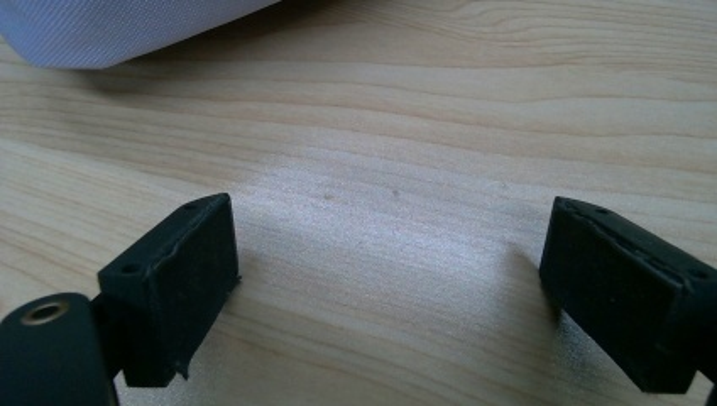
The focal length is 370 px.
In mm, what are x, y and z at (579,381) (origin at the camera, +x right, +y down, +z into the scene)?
(54, 44, 89)

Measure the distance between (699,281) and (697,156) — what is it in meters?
0.089

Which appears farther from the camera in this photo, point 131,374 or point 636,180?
point 636,180

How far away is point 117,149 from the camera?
118 mm

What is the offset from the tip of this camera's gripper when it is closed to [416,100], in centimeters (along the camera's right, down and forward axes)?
(1.2, -4.2, 1.6)

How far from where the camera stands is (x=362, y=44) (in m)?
0.140

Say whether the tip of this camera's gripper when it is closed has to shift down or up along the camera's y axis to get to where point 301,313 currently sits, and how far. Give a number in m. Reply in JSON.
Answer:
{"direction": "down", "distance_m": 0.022}

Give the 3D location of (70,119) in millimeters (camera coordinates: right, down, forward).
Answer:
(-98, -28, 124)

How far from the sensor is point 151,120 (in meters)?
0.123

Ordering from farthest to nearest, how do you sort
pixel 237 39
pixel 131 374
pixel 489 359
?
1. pixel 237 39
2. pixel 489 359
3. pixel 131 374

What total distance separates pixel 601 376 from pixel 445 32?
124mm

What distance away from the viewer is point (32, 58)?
0.111 metres

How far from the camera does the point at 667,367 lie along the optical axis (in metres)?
0.061

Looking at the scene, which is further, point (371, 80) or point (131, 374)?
point (371, 80)

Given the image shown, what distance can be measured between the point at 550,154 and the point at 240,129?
10.2 cm

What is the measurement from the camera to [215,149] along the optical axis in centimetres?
11.9

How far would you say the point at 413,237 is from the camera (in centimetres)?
10.5

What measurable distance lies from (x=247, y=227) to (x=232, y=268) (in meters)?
0.014

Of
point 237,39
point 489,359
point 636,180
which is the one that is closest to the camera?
point 489,359

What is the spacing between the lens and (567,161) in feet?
0.385

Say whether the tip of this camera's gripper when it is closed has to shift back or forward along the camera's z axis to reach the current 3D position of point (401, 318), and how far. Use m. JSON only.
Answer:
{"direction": "back", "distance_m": 0.017}

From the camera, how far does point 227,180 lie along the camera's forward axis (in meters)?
0.113

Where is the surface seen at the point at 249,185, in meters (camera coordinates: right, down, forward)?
(-0.033, -0.005, 0.113)

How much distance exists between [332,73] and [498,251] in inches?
3.29

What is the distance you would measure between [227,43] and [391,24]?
6.4cm

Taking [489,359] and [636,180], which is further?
[636,180]

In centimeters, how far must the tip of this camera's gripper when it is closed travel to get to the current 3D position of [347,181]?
1.8
